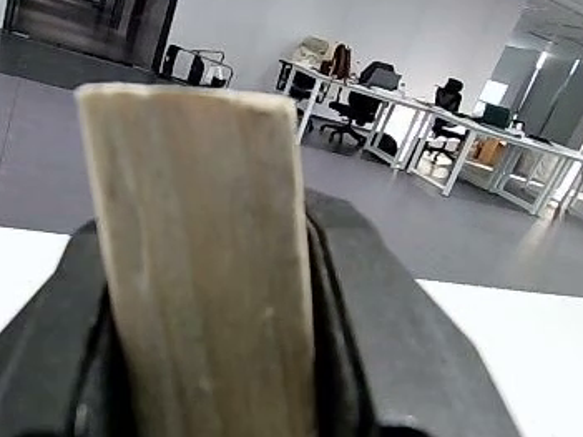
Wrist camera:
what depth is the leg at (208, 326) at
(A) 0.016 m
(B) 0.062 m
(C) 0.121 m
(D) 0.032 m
(B) 0.062 m
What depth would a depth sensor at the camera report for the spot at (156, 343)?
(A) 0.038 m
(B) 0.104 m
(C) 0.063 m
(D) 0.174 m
(C) 0.063 m
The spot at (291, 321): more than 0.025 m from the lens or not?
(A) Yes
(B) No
(A) Yes
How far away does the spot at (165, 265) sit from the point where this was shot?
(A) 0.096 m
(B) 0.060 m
(B) 0.060 m
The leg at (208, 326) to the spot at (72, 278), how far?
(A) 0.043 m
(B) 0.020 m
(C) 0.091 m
(B) 0.020 m
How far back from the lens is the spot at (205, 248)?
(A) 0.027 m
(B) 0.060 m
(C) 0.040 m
(B) 0.060 m
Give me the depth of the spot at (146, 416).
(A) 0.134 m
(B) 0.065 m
(B) 0.065 m
